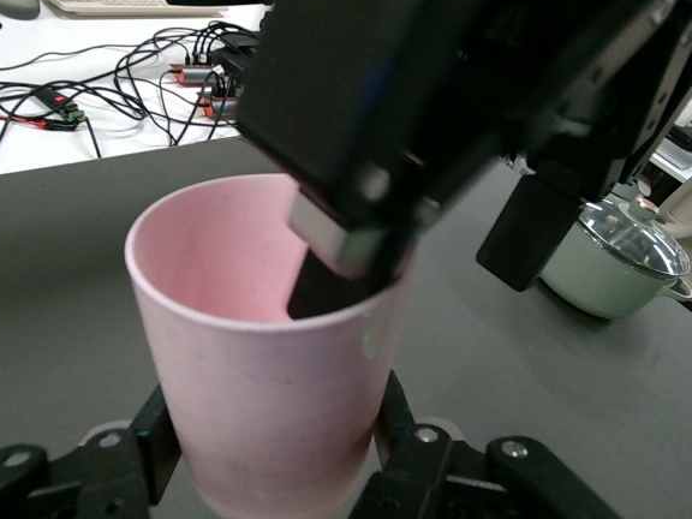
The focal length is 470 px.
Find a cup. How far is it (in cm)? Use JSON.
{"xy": [274, 395], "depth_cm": 9.0}
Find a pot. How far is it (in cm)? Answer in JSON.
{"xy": [615, 261], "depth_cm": 76.5}
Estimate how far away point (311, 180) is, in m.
0.087
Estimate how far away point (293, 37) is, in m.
0.086
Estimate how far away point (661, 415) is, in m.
0.729
